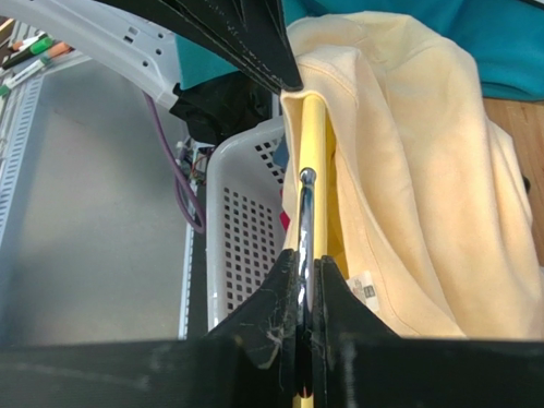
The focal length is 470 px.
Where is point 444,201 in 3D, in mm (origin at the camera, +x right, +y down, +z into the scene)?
(106, -2, 279)

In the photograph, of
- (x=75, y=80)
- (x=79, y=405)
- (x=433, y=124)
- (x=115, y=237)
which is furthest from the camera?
(x=75, y=80)

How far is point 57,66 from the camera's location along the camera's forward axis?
0.889 meters

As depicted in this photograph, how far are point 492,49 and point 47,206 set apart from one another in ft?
2.177

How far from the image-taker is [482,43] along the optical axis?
0.512 meters

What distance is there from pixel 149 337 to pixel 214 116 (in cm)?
27.7

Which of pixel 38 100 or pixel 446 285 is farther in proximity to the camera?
pixel 38 100

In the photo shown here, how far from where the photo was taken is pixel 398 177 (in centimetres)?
24.6

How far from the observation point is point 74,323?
25.02 inches

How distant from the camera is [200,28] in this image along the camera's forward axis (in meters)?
0.215

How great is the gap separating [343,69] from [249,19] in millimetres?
55

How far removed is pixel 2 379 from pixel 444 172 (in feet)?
0.911

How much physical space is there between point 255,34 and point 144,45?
11.06 inches

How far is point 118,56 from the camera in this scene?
462 mm

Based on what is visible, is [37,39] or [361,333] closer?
[361,333]

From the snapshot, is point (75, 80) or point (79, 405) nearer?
point (79, 405)

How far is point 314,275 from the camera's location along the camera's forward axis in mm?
122

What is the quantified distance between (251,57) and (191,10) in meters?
0.032

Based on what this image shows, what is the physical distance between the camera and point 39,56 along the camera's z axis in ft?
2.933

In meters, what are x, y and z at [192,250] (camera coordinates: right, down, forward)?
(-0.097, 0.058, 0.593)

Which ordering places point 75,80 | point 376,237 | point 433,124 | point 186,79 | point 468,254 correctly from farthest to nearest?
point 75,80 → point 186,79 → point 433,124 → point 468,254 → point 376,237

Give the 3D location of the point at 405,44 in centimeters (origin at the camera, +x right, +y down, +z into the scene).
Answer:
(10.8, -12.9, 37.1)

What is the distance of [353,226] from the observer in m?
0.208
